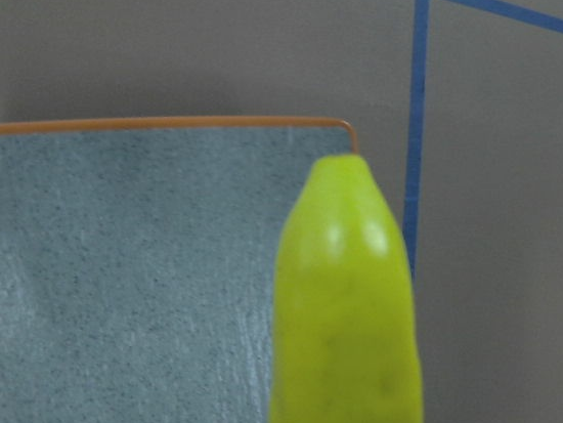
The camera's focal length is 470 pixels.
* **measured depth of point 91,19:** 10 inches
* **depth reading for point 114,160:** 8 inches
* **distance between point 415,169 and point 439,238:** 2 inches
